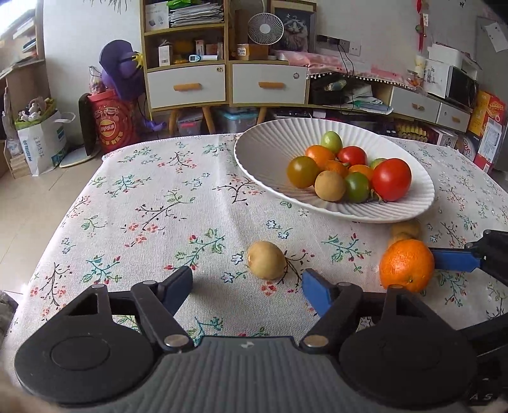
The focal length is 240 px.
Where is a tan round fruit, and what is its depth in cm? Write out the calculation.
Position in the image: (266, 260)
Edge pixels: (247, 259), (286, 261)
Size in the image = sqrt((286 - 247)**2 + (261 - 259)**2) = 39 px
Actual size ~ 2.6 cm
Depth = focal length * actual size / size in the image = 240 * 2.6 / 39 = 16.0 cm
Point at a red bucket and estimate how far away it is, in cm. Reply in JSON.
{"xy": [110, 124], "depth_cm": 100.2}
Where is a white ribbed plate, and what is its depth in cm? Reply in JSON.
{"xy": [273, 152], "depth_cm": 25.1}
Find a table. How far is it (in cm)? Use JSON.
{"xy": [152, 203], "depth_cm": 22.3}
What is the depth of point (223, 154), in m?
0.292
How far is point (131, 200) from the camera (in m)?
0.228
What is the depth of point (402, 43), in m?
1.011
